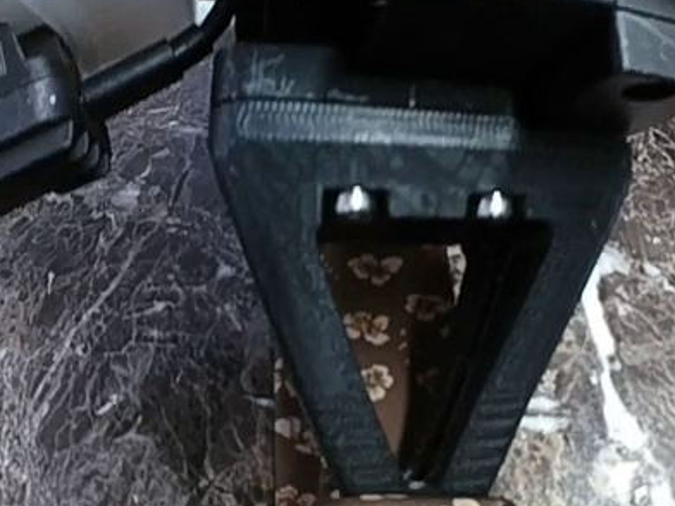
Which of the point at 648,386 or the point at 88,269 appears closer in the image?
the point at 648,386

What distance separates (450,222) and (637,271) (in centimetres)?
9.6

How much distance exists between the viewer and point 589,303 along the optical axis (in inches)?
5.78

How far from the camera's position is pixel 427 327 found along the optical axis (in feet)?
0.45

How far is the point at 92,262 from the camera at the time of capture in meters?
0.17

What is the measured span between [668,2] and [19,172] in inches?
3.88

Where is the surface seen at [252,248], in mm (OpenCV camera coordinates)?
(-12, -1, 82)

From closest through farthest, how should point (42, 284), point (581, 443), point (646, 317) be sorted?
point (581, 443) < point (646, 317) < point (42, 284)

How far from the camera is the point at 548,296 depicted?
0.09 meters

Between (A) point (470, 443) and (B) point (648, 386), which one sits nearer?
(A) point (470, 443)

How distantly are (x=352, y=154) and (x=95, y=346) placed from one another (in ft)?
0.33

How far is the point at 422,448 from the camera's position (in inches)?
4.05

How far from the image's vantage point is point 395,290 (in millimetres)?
145

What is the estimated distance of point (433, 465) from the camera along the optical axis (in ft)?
0.32

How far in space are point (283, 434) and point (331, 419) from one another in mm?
43

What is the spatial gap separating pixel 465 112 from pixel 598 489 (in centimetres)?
8.6

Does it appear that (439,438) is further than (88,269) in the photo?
No

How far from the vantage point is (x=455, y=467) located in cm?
9.3

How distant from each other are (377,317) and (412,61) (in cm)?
7.6

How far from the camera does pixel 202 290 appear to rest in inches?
6.25

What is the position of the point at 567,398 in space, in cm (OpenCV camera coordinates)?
(5.3, 3.5, 12.8)

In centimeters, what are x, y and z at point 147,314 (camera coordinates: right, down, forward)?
(-5.1, 1.7, 15.4)

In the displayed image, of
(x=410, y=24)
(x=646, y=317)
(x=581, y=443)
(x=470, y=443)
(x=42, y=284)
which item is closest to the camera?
(x=410, y=24)
